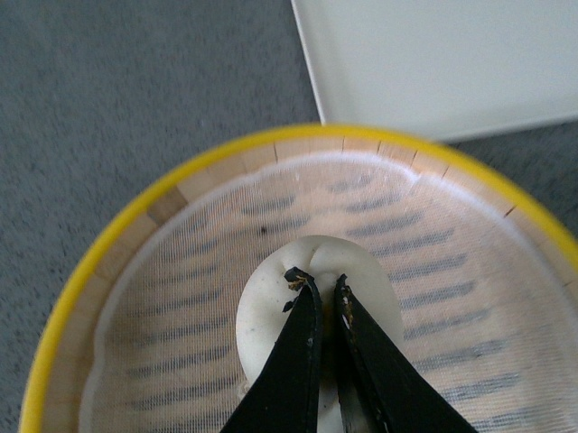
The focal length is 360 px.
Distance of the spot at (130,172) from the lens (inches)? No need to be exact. 10
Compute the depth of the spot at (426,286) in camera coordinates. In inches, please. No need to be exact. 7
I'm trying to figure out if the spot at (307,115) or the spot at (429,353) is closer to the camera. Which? spot at (429,353)
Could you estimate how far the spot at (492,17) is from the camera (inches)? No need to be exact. 12
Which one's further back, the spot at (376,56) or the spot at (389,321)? spot at (376,56)
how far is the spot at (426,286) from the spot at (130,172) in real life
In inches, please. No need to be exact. 8
